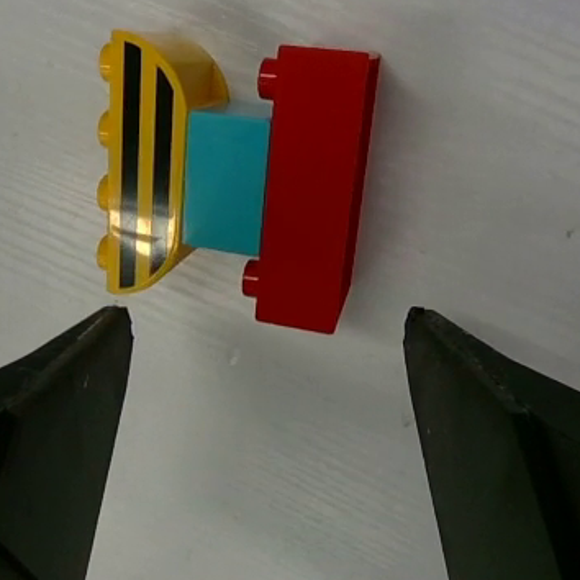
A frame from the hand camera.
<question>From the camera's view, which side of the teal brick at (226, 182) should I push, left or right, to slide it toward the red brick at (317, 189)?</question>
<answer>left</answer>
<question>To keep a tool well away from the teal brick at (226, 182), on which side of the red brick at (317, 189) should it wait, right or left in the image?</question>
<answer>right</answer>
